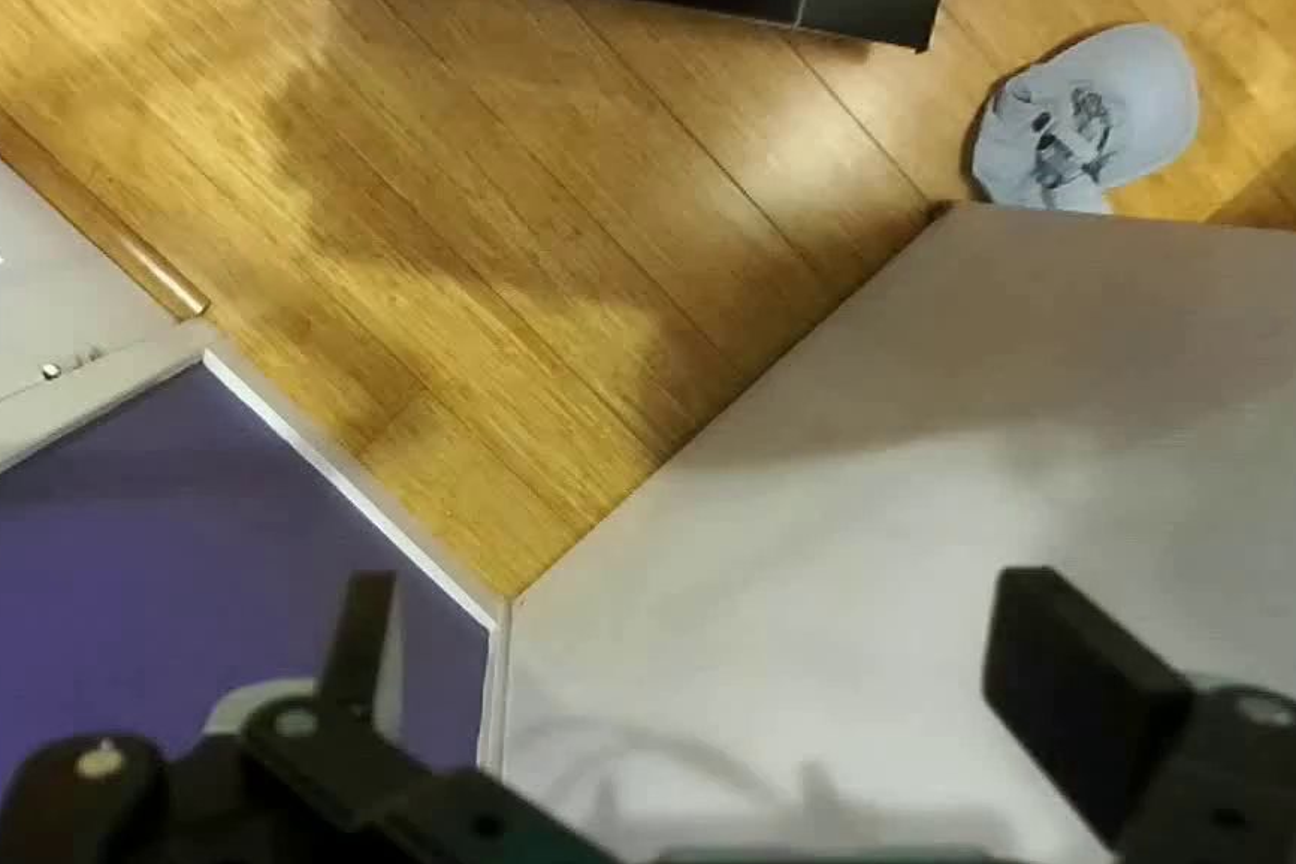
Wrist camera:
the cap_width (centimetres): 12.0
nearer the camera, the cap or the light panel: light panel
